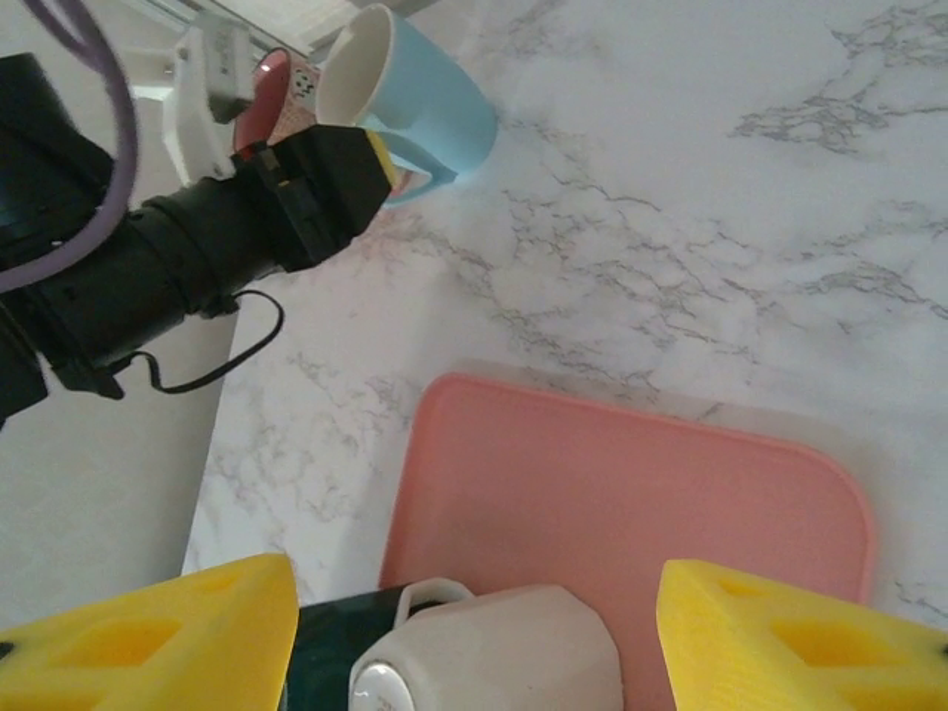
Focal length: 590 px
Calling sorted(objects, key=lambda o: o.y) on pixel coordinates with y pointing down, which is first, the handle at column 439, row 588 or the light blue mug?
the light blue mug
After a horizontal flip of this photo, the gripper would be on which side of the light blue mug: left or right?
left
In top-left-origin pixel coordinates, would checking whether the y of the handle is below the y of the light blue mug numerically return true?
no
